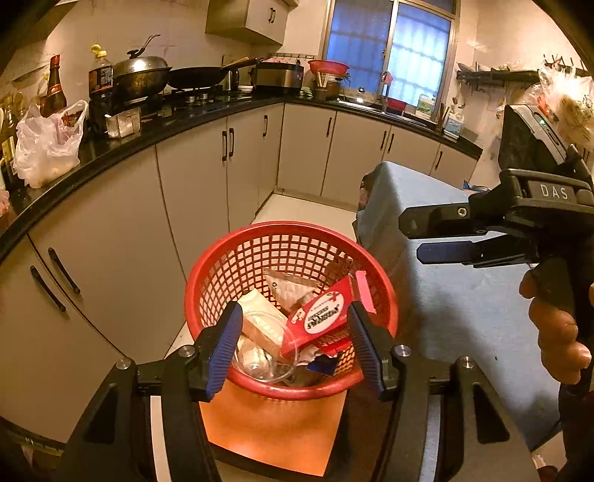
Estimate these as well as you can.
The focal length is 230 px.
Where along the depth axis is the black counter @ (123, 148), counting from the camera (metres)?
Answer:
About 0.360 metres.
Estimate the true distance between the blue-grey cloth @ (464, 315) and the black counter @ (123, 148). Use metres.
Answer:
About 0.670 metres.
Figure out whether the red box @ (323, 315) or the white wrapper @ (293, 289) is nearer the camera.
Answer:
The red box.
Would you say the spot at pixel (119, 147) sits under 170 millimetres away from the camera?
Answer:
Nope.
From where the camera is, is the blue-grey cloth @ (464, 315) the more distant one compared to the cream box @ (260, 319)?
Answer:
Nope.
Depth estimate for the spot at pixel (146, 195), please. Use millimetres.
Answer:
About 502 millimetres.
